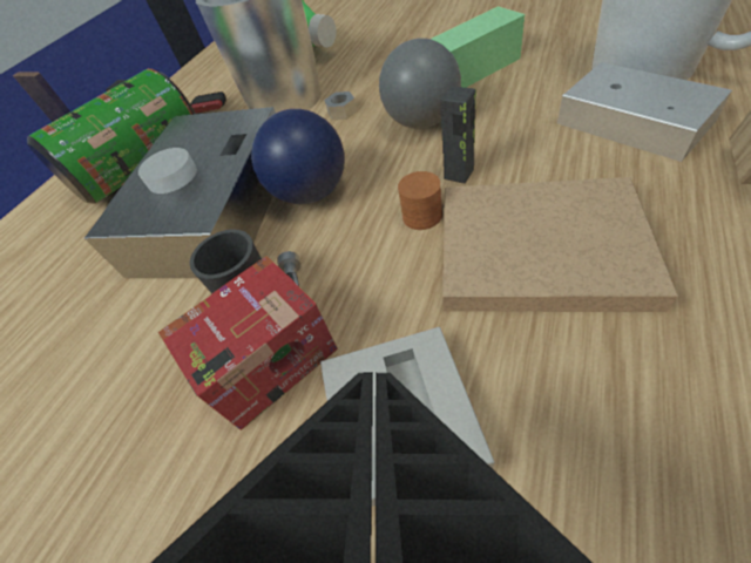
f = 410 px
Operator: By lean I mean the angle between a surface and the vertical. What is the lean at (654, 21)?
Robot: Around 4°
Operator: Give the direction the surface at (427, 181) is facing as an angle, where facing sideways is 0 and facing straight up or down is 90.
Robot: Around 90°
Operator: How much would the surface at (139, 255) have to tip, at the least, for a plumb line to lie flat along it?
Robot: Around 0°
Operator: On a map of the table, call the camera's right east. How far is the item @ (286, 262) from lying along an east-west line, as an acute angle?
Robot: Around 75°
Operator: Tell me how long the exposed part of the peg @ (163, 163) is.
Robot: Around 0.5 inches
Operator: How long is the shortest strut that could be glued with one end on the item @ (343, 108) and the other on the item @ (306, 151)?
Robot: Around 2.8 inches
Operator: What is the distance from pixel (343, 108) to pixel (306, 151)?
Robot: Around 5.2 inches
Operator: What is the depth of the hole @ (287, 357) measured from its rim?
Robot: Around 0.3 inches
